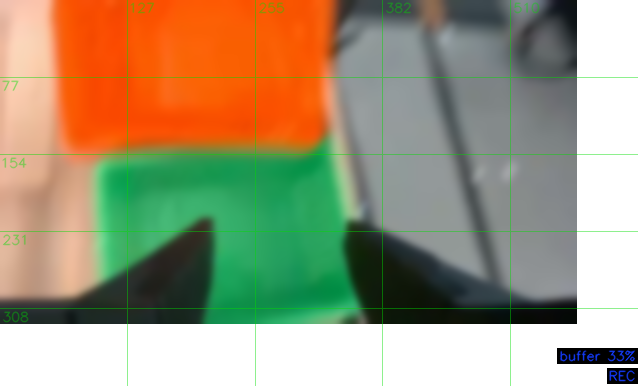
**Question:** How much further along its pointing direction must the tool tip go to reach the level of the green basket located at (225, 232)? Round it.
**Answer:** About 13 centimetres.

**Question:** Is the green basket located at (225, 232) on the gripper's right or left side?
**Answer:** Left.

